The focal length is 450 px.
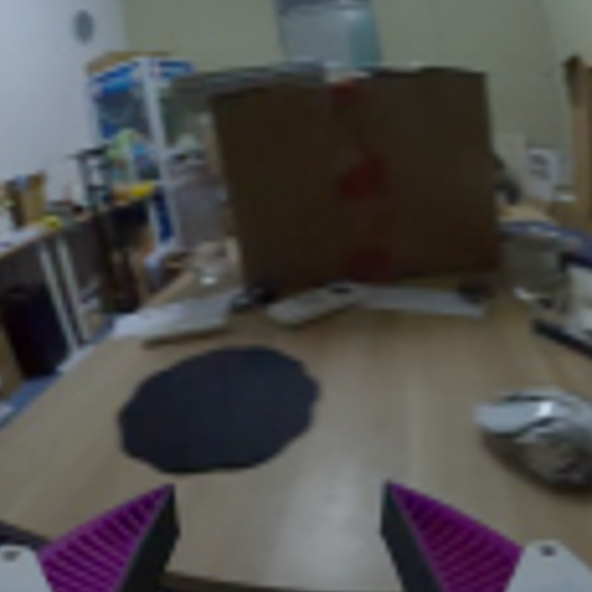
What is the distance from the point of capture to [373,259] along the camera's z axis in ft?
2.225

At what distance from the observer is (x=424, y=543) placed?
107mm

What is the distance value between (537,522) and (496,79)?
3883mm

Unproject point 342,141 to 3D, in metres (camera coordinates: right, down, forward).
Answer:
(0.068, -0.221, 0.618)

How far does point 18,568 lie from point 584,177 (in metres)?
2.501

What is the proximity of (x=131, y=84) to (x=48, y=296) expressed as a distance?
2081 mm

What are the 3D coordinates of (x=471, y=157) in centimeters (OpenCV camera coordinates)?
(26.1, -20.7, 61.2)

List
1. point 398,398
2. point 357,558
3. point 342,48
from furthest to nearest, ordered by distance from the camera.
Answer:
point 342,48, point 398,398, point 357,558

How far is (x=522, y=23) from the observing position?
2928 millimetres

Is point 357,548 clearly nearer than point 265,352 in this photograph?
Yes

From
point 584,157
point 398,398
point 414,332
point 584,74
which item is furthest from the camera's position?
point 584,157

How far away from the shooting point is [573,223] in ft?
6.921

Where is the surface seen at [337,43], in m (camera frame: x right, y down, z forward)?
(0.385, -2.192, 3.465)

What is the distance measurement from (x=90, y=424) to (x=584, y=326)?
1.763 feet

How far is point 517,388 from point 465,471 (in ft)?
0.399

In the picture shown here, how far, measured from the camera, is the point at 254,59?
368.5 centimetres

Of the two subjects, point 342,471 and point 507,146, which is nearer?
point 342,471

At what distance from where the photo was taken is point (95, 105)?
340.9 centimetres

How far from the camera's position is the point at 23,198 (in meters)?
2.292

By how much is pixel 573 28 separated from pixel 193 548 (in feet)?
11.983

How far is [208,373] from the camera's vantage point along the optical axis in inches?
19.23

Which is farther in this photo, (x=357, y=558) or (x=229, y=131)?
(x=229, y=131)

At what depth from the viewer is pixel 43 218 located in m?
2.409
